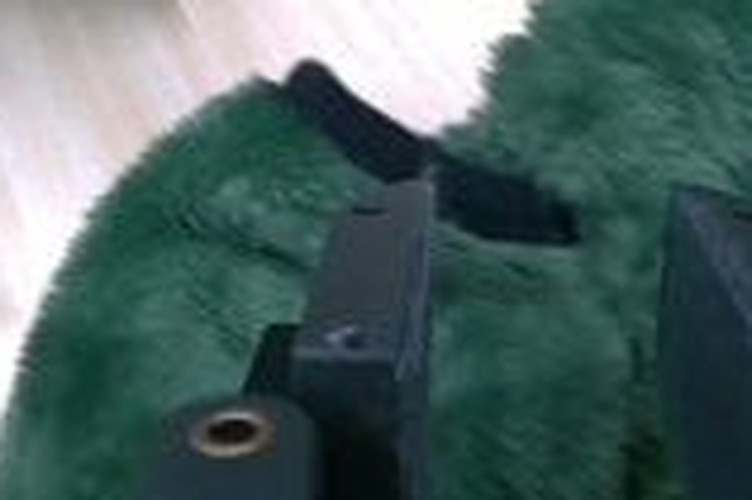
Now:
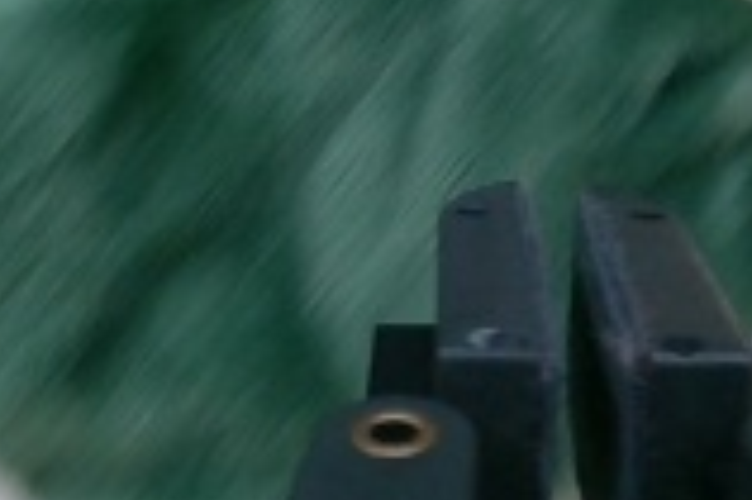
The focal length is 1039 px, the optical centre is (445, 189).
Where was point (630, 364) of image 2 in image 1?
on the gripper
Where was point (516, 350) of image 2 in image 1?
on the gripper
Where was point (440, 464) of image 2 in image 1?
on the gripper
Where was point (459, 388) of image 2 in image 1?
on the gripper
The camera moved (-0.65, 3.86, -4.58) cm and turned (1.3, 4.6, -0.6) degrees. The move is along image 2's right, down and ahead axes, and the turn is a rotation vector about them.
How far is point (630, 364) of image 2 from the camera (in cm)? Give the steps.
Match in image 1: it moves with the camera, so can't triangulate
Estimated depth ≈ 7.3 cm
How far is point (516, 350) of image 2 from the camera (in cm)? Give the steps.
Match in image 1: it moves with the camera, so can't triangulate
Estimated depth ≈ 7.3 cm
